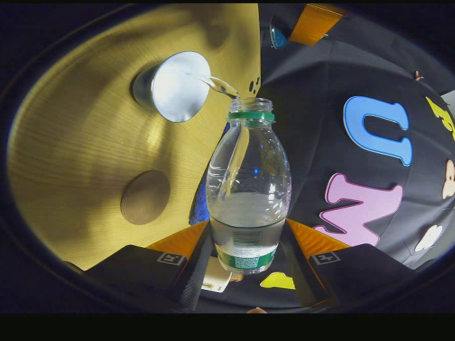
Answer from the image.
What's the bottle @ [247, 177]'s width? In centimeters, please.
Maybe 5.8 cm.
